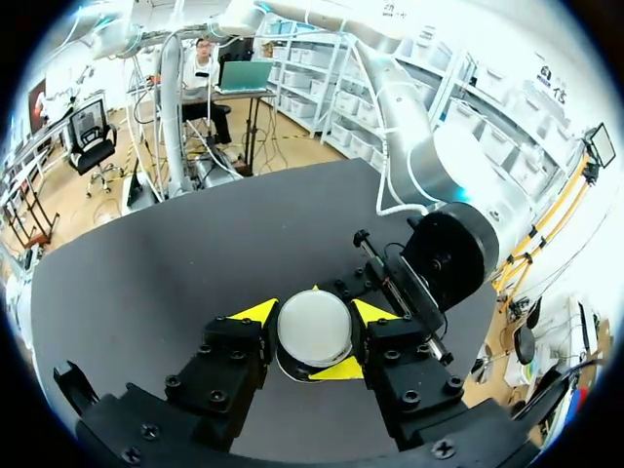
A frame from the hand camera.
- which farther pixel (466, 149) or pixel (288, 163): pixel (288, 163)
- which farther pixel (314, 70) or pixel (303, 376): pixel (314, 70)
- which farther pixel (342, 136) or pixel (363, 273): pixel (342, 136)
- camera range to pixel (360, 170) (centimeters): 66.6
